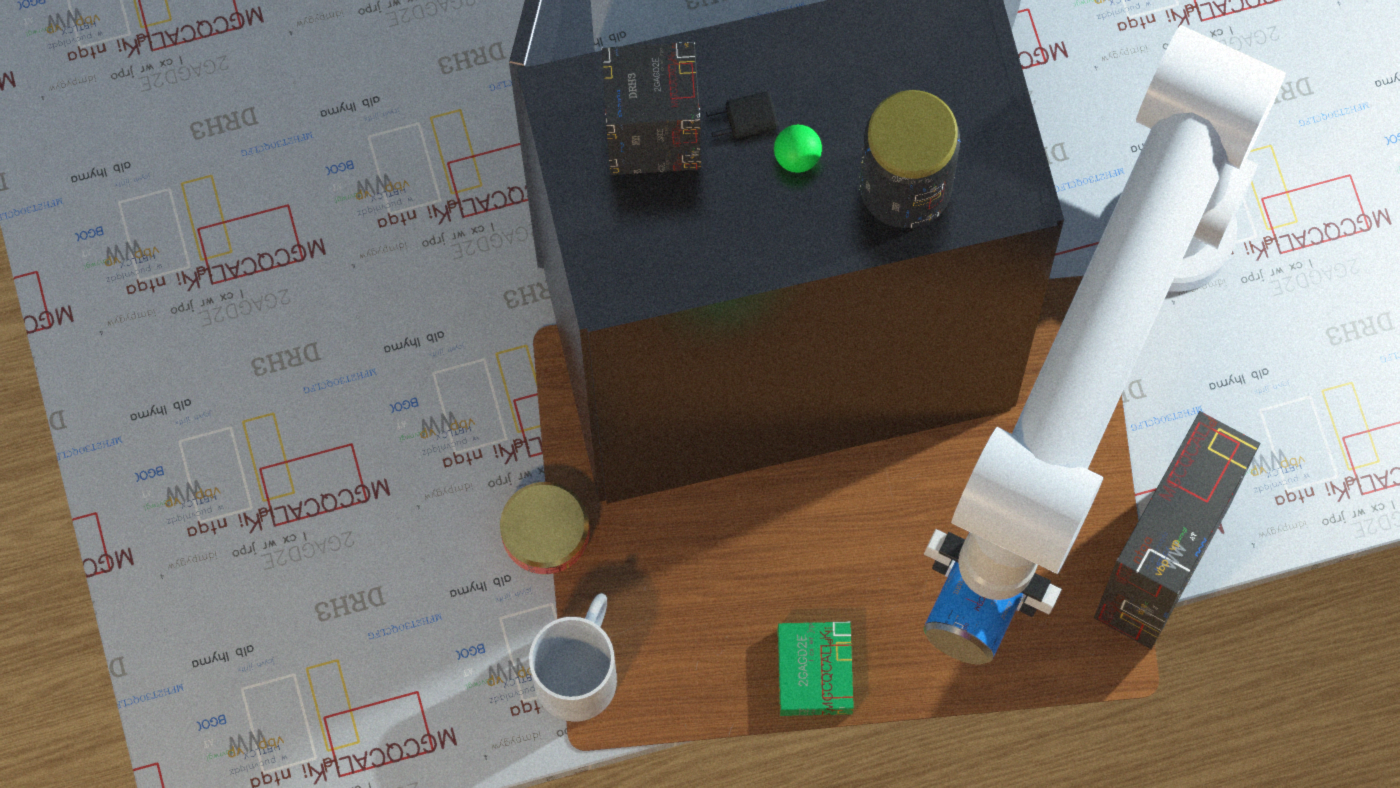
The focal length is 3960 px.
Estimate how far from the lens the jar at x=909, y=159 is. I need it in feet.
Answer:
That's 10.4 feet.
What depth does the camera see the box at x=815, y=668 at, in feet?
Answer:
12.3 feet.
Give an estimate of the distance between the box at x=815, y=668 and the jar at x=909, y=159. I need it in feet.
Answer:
About 2.4 feet apart.
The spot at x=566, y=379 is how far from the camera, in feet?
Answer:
Roughly 12.7 feet from the viewpoint.
